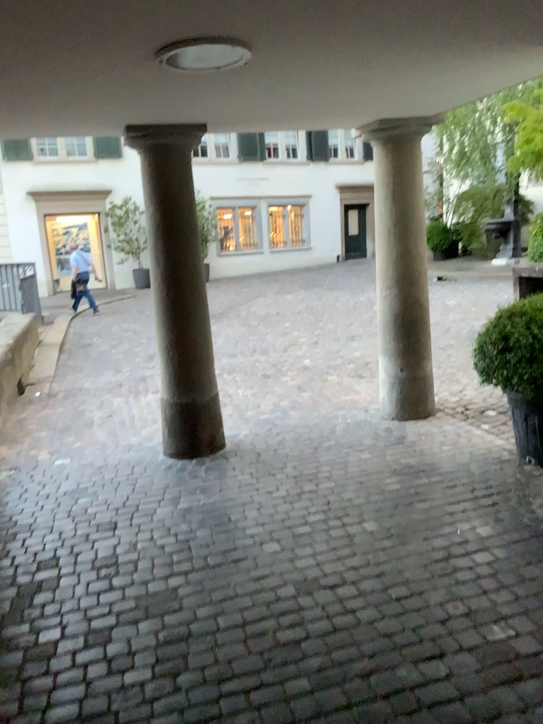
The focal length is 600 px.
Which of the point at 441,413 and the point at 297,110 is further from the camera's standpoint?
the point at 441,413

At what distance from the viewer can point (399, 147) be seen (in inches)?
167

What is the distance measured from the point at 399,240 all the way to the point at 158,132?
1.87m

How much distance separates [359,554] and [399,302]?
223cm

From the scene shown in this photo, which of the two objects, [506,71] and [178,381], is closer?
[506,71]

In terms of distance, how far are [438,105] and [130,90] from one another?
68.1 inches

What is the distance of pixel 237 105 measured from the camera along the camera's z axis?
3029 millimetres

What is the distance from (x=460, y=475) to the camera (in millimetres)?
3570

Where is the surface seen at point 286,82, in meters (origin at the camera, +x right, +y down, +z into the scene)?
(0.07, -1.21, 2.68)

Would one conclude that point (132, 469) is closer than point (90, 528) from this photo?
No

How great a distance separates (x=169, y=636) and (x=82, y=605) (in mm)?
492

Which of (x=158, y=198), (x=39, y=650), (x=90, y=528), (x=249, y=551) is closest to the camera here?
(x=39, y=650)

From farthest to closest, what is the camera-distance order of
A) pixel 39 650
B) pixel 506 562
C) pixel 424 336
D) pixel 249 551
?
pixel 424 336 > pixel 249 551 > pixel 506 562 > pixel 39 650

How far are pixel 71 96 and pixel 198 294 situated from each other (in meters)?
1.64

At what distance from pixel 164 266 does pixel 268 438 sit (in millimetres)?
1518

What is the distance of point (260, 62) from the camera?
7.81ft

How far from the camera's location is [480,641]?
2.12 meters

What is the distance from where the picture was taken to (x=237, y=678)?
2.03m

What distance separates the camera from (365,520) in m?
3.10

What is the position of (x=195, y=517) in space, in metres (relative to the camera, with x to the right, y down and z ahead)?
(-0.41, 0.89, 3.29)

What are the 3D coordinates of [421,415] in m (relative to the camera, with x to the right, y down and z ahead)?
(1.17, 0.48, 4.65)

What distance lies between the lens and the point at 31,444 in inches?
191

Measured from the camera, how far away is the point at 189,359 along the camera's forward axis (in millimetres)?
4102
